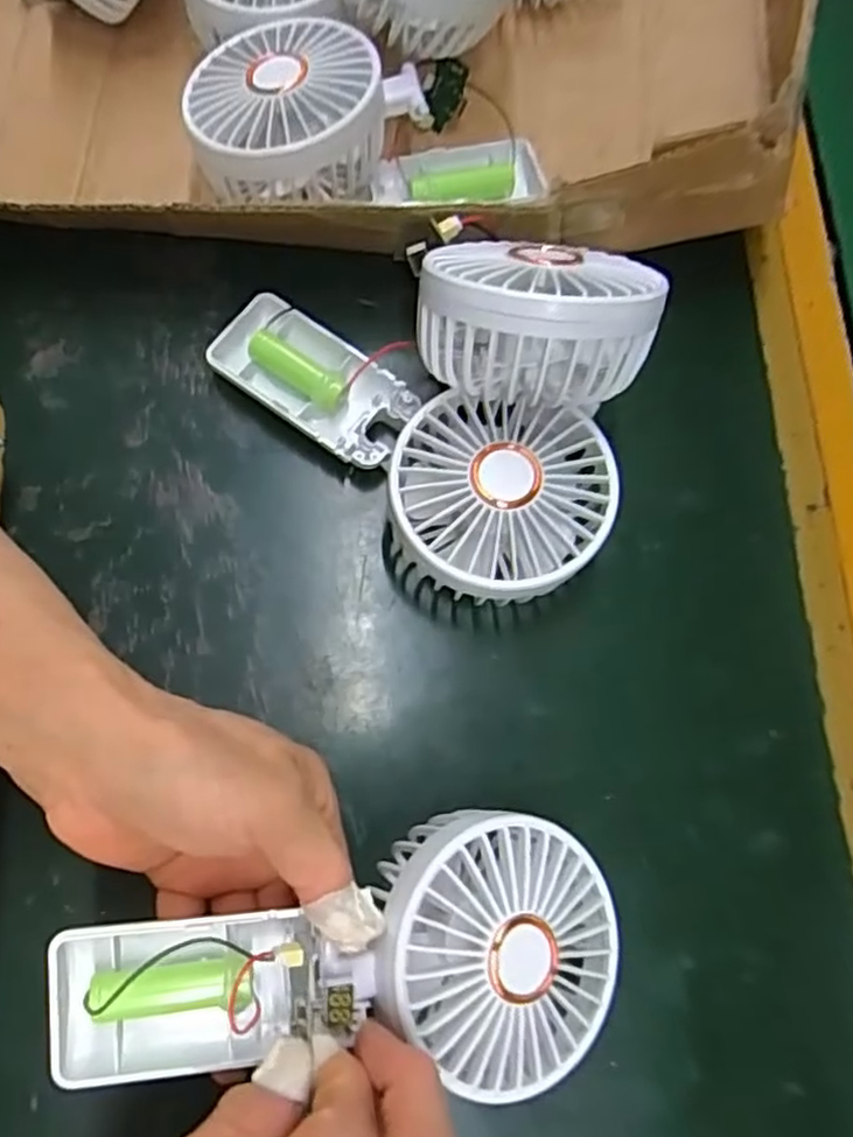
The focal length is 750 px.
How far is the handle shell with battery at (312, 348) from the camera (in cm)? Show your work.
Edges: (223, 328), (392, 446)
True size ≈ 9.3 cm
Size in pixels = √((392 − 223)² + (446 − 328)²) = 206 px
Depth = focal length × true size / size in pixels = 750 × 9.3 / 206 = 33.9 cm
